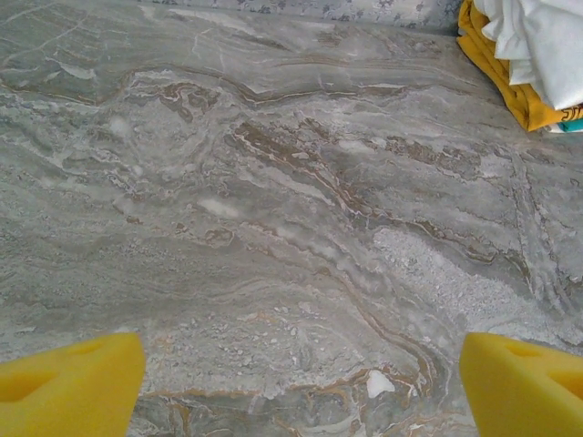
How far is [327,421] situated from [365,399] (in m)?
0.032

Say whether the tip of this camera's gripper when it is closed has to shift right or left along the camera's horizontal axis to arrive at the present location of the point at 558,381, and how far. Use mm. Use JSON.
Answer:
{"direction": "right", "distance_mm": 50}

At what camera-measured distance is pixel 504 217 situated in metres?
0.373

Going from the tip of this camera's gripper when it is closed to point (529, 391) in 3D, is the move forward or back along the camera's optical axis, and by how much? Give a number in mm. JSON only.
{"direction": "back", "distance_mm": 26}

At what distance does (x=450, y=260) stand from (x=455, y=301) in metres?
0.039

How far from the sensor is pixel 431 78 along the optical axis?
1.504ft

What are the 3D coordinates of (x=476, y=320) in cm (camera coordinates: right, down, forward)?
(15.5, 8.6, 30.3)

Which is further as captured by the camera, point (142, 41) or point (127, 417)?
point (142, 41)

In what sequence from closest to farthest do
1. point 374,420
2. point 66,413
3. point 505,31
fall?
point 66,413
point 374,420
point 505,31

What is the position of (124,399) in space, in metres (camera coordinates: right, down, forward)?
(-0.042, 0.044, 0.086)

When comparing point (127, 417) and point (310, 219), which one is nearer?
point (127, 417)

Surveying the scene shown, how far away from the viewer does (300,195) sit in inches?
12.40

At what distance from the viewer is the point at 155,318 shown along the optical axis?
0.771 feet

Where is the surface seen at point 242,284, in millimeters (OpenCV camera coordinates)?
(-39, 48, 262)

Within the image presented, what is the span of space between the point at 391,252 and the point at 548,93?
11.83 inches

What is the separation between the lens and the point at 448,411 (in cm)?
25.9

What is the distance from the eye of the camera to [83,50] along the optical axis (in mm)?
325

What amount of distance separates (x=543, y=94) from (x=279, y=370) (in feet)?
1.456

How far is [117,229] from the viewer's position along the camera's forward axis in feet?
0.841

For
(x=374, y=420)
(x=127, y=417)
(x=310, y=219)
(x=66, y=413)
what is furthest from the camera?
(x=310, y=219)

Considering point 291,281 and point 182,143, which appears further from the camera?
point 182,143

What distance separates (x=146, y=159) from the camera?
290 millimetres

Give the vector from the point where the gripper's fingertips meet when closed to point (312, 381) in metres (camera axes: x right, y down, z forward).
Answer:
(0.010, 0.076, 0.150)

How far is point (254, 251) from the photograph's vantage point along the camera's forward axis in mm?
277

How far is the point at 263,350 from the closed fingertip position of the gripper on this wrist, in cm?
16.2

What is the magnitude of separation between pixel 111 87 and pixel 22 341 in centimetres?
21.6

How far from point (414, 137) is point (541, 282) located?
19.4 centimetres
